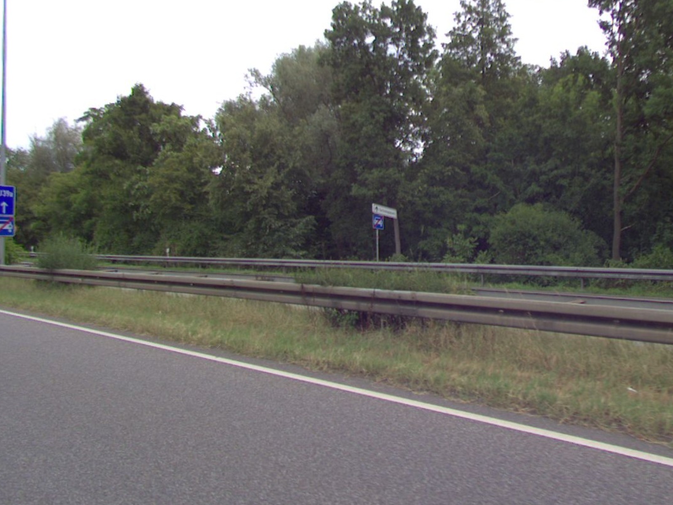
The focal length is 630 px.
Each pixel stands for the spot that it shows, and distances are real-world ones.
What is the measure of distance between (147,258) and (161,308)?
31934 mm

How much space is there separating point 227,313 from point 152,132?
143 ft

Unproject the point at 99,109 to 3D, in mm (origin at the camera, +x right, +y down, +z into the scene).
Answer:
(-20316, -12214, 58263)

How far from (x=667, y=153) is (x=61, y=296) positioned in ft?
89.5

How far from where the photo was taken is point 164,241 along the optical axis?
49.2m

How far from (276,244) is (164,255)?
12.7 meters

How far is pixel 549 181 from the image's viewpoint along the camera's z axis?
33131 millimetres

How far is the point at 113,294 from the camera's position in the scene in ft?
45.3

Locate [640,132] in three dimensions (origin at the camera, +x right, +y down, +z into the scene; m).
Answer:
(16.51, -6.34, 32.25)

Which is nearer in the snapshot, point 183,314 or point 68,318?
point 183,314

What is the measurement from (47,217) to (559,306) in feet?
213

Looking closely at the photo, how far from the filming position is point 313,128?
1632 inches

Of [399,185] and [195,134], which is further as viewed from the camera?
[195,134]

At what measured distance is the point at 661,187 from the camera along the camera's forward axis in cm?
3093

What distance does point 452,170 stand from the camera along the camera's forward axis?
37595mm

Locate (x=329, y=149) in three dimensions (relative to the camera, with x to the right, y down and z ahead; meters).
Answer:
(-0.40, -6.83, 43.26)

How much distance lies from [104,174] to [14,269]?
39944 mm

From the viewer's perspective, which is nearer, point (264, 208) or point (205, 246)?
point (264, 208)

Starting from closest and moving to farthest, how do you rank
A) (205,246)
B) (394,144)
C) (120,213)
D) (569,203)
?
(569,203), (394,144), (205,246), (120,213)

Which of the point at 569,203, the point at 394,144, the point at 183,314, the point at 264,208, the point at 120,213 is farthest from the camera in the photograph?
the point at 120,213

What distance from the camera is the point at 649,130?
3200 centimetres

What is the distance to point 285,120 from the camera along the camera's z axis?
47532 mm

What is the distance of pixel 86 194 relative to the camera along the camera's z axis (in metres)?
60.5
